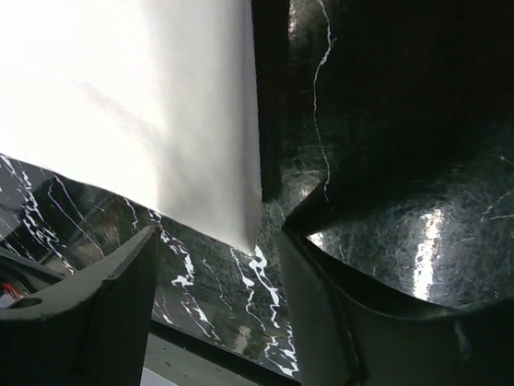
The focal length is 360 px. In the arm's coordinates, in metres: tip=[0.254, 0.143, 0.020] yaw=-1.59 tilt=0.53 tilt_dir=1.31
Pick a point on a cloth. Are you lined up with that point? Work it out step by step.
Cloth: at (105, 74)
Spot straight below the gripper: (218, 233)
Gap right in the picture ≈ -0.040 m
Gap up in the picture ≈ 0.062 m
Picture right, in the arm's axes = (cos(yaw), sin(yaw)) = (cos(-1.59), sin(-1.59)) = (-0.019, -1.000)
Picture up, in the arm's axes = (-sin(yaw), cos(yaw)) = (1.000, -0.019)
Move = gap right × picture right + gap up × picture up = -0.040 × (-0.019, -1.000) + 0.062 × (1.000, -0.019) = (0.063, 0.039) m
New position = tip + move = (0.254, 0.143) + (0.063, 0.039) = (0.317, 0.182) m
Distance to move = √(0.063² + 0.039²) = 0.074 m
Lined up (within 0.02 m)? 0.074 ≥ 0.02, so no
